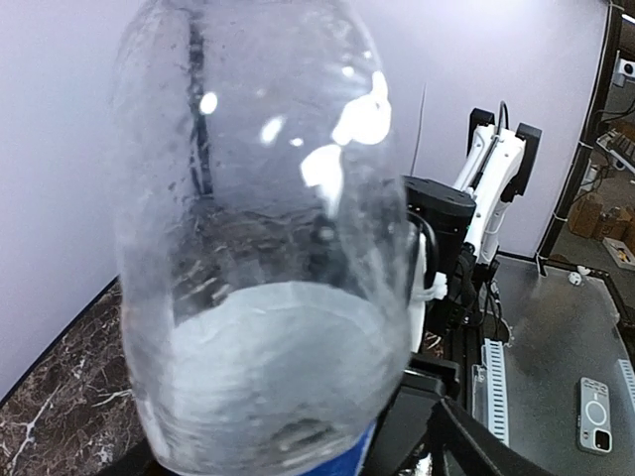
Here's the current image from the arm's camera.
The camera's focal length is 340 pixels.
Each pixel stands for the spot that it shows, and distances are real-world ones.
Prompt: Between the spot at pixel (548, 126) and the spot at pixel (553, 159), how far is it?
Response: approximately 8.5 centimeters

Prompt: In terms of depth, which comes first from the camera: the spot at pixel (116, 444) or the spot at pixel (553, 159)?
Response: the spot at pixel (116, 444)

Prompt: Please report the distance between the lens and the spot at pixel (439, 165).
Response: approximately 78.8 centimeters

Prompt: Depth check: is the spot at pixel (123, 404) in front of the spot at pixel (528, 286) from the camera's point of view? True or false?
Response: true

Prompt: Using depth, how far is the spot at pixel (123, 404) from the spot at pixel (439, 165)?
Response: approximately 83.9 centimeters

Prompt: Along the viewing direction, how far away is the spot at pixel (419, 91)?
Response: approximately 70.4 centimeters

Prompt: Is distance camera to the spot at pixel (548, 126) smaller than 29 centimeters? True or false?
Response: false

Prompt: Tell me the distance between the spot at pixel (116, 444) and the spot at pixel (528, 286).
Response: approximately 92.1 centimeters

